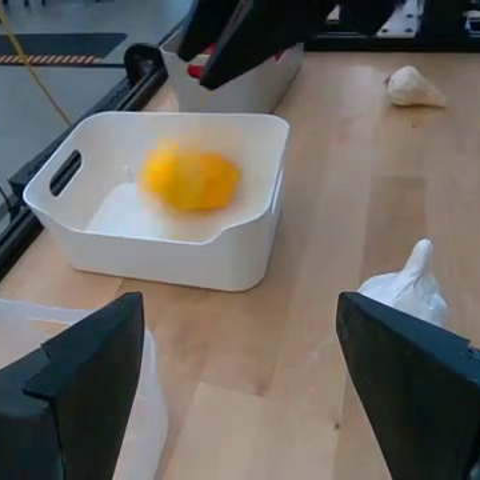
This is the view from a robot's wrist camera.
1. Quick sanity check: is the white basket seen at (124, 239) closer than 10 centimetres to the end effector tips? Write 1 for yes and 0 for no.
0
2. How far across, left or right, is the lemon from the jaws? Say it as you would aloud.
left by two centimetres
3. What advance is still needed to bring the fingertips level with the lemon? Say it as you would aloud.
twenty-eight centimetres
